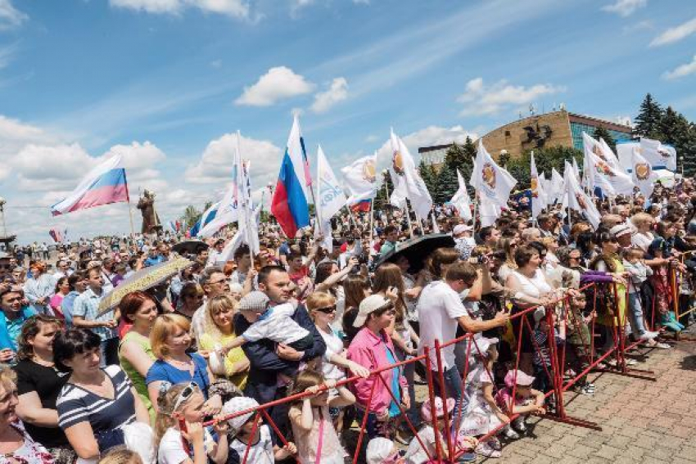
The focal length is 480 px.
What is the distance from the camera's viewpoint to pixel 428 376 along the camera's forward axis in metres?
3.91

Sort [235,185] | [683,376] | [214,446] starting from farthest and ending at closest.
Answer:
[235,185] → [683,376] → [214,446]

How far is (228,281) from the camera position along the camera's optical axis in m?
6.65

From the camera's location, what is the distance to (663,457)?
4.26 metres

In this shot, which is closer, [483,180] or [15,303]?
[15,303]

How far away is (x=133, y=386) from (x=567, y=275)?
5061mm

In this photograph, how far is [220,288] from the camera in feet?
18.1

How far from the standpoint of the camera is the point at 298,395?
10.6 ft

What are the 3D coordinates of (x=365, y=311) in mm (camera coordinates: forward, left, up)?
(4215, -156, -704)

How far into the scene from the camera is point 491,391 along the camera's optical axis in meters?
4.75

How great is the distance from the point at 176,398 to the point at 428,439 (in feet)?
7.76

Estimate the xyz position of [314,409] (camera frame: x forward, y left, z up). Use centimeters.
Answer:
(367, 26, -137)

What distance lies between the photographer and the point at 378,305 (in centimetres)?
418

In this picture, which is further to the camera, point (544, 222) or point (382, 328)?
point (544, 222)

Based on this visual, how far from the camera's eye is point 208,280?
5535 mm

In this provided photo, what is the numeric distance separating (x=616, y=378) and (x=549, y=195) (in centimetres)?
1656

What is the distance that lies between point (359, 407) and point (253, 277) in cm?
299

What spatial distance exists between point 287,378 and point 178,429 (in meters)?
1.08

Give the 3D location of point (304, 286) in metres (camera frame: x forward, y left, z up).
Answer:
(7.01, 0.65, -0.80)

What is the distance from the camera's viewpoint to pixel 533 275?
5.54m

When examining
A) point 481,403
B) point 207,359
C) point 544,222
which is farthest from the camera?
point 544,222

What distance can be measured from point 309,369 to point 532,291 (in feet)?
9.34
